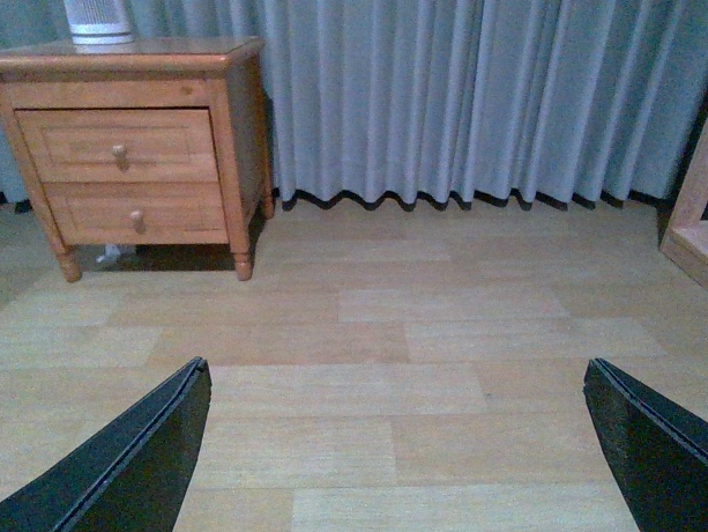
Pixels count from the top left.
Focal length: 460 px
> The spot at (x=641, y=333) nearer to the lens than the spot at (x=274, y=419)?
No
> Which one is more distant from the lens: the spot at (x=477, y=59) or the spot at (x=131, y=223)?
The spot at (x=477, y=59)
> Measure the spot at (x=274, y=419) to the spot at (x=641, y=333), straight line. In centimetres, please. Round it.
78cm
